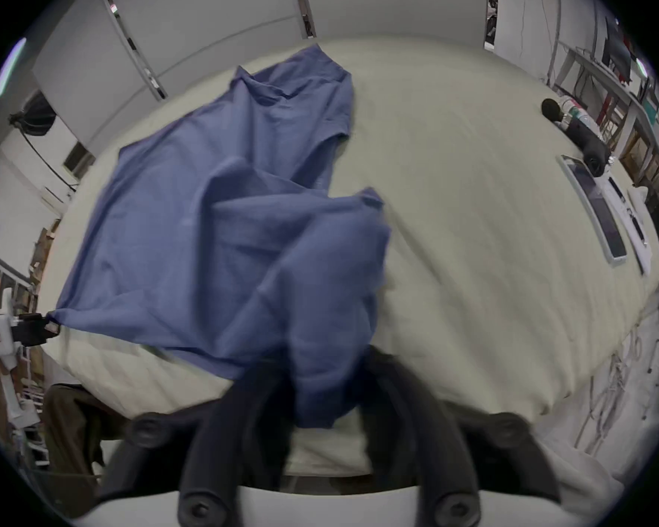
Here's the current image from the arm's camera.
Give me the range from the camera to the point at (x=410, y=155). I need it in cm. 15.9
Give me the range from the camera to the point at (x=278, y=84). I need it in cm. 23.1
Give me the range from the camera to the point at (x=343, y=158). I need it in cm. 17.1
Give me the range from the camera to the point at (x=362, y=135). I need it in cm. 17.6
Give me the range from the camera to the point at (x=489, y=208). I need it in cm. 13.3
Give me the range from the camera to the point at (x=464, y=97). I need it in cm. 19.3
